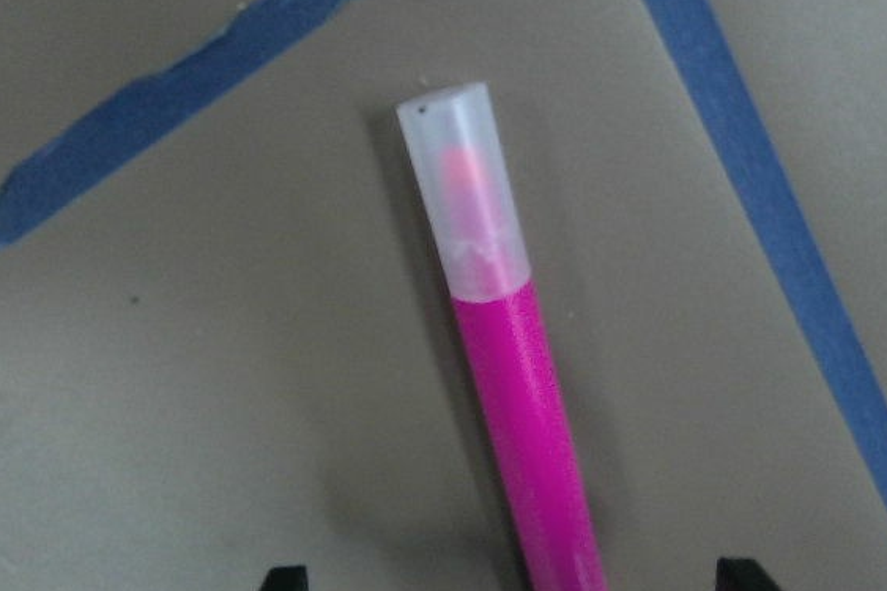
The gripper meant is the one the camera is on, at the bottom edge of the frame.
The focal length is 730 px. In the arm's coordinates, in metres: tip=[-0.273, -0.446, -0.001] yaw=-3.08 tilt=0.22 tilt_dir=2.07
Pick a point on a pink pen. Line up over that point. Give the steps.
Pink pen: at (448, 126)
Spot straight below the gripper: (502, 564)
Error right in the image ≈ -0.011 m
Error up in the image ≈ 0.098 m
Image right, in the arm's axes = (cos(yaw), sin(yaw)) = (cos(-3.08), sin(-3.08)) = (-0.998, -0.062)
Image up, in the arm's axes = (-sin(yaw), cos(yaw)) = (0.062, -0.998)
Move = error right × image right + error up × image up = -0.011 × (-0.998, -0.062) + 0.098 × (0.062, -0.998) = (0.017, -0.097) m
New position = tip + move = (-0.273, -0.446) + (0.017, -0.097) = (-0.256, -0.543) m
Distance to move = √(0.017² + (-0.097)²) = 0.098 m
Lined up before the move (within 0.02 m)? 0.098 ≥ 0.02, so no
